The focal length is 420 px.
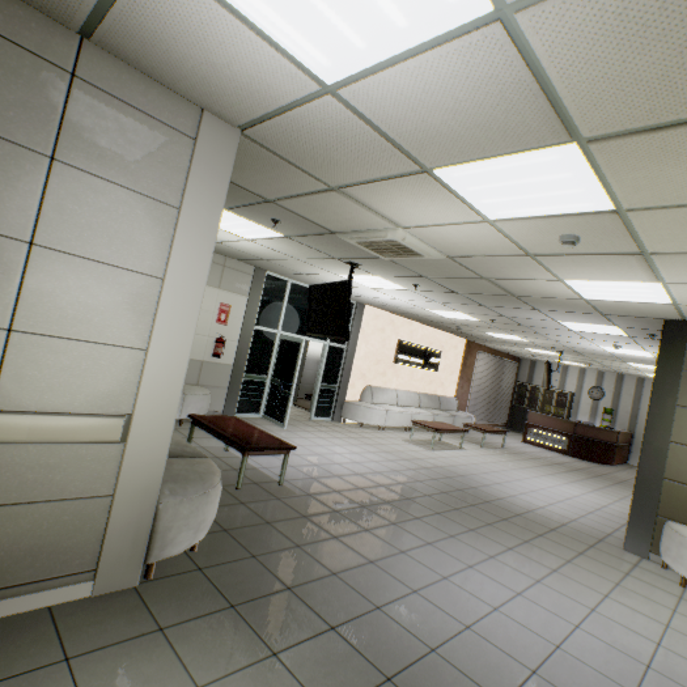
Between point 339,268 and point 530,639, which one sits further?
point 339,268

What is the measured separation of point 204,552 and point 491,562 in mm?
3006

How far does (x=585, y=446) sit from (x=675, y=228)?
13.0m

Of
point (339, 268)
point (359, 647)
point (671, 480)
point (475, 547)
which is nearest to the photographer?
point (359, 647)

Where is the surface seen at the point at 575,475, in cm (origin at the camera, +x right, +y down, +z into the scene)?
(598, 340, 1096)

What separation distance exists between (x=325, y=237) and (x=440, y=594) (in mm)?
4106

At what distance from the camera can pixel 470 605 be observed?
3627 mm

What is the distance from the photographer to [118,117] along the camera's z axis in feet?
8.12

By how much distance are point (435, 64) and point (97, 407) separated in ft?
8.86

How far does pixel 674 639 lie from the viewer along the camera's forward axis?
3.81m

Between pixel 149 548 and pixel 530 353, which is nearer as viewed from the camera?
pixel 149 548

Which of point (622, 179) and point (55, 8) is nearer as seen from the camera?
point (55, 8)

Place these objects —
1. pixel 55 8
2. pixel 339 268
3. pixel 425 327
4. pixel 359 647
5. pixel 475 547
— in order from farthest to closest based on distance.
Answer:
1. pixel 425 327
2. pixel 339 268
3. pixel 475 547
4. pixel 359 647
5. pixel 55 8

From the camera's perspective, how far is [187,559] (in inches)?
133

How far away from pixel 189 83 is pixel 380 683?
12.4ft

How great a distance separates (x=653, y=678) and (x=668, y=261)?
3.34m

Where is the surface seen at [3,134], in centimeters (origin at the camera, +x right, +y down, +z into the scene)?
(-176, -109, 213)

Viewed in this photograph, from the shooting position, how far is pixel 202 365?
27.8 feet

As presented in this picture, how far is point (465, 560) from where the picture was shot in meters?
4.47

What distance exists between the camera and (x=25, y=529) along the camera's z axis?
2.45m

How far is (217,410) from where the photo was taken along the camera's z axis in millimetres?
8868

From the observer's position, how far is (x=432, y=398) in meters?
14.2

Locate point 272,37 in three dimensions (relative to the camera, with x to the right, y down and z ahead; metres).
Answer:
(-0.34, -1.48, 1.98)
